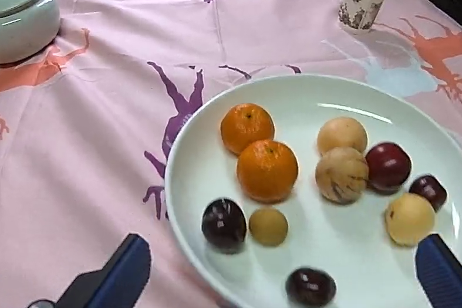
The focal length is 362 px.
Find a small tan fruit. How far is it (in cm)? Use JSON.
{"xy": [268, 227], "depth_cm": 23.7}
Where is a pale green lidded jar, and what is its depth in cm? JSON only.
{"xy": [17, 22], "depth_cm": 36.1}
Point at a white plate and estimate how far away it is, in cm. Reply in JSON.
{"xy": [365, 269], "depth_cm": 24.3}
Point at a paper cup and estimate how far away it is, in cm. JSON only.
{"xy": [364, 1], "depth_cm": 47.7}
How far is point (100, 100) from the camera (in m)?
0.343
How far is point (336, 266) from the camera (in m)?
0.243
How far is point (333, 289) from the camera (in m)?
0.209
